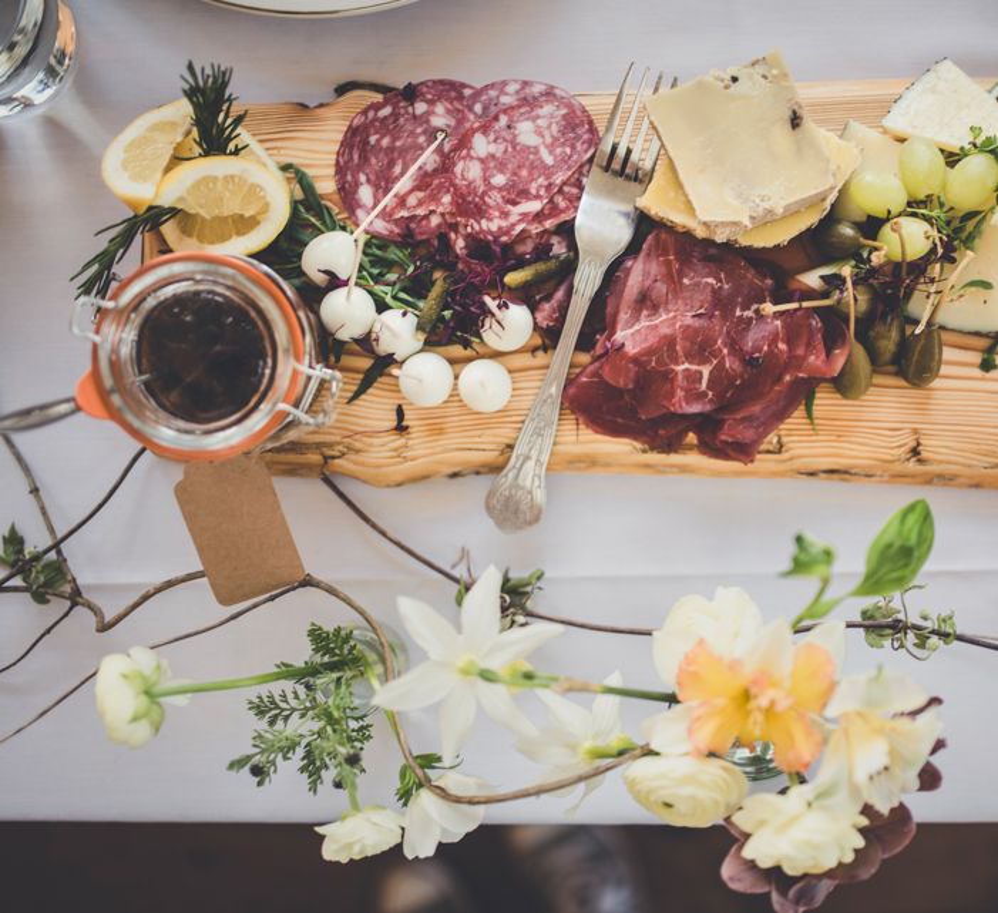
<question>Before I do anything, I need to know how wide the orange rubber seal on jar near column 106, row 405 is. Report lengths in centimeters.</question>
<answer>7.8cm</answer>
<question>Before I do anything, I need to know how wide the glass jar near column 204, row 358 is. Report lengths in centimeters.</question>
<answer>10.0cm</answer>
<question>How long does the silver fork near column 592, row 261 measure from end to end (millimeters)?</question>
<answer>197mm</answer>
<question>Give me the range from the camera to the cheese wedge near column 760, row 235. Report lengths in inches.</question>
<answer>22.6in</answer>
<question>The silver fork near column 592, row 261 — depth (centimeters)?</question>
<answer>58.3cm</answer>
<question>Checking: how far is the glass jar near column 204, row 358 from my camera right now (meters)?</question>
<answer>0.529m</answer>
